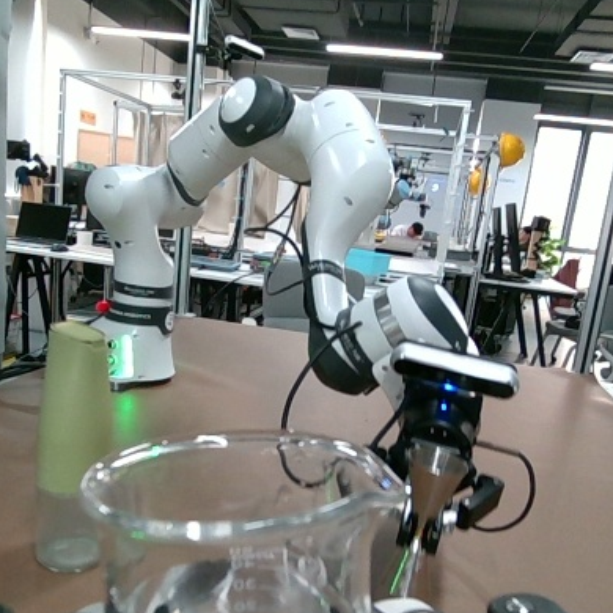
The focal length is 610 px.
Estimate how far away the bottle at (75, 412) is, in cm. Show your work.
Actual size: about 24.0 cm
Edges: (70, 571), (79, 325)
Size in the image = sqrt((79 - 70)^2 + (571 - 325)^2) = 246 px
Distance from the camera = focal length * actual size / size in the image = 610 * 24.0 / 246 = 59.5 cm
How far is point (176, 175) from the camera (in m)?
1.019
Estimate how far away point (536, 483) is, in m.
0.913
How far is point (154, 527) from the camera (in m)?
0.104
